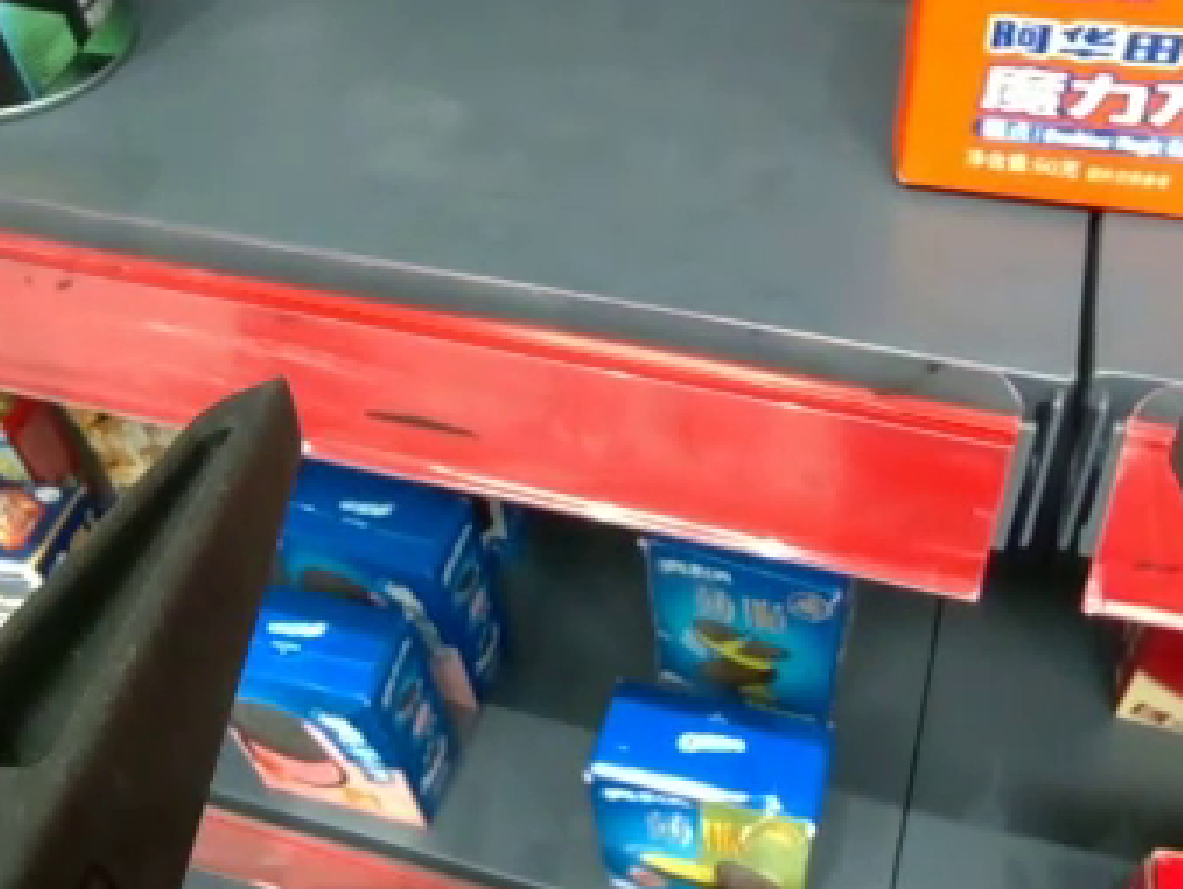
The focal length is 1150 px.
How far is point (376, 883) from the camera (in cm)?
61.8
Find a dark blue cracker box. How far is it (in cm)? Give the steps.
Location: (712, 768)
Edges: (591, 777), (816, 827)
Span in the image = √((816 - 591)² + (827 - 777)²) = 230 px
True span ≈ 9.7 cm
Depth = focal length · true span / span in the image = 1150 · 9.7 / 230 = 48.5 cm
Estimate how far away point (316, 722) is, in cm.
53.9
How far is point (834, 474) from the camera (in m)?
0.238
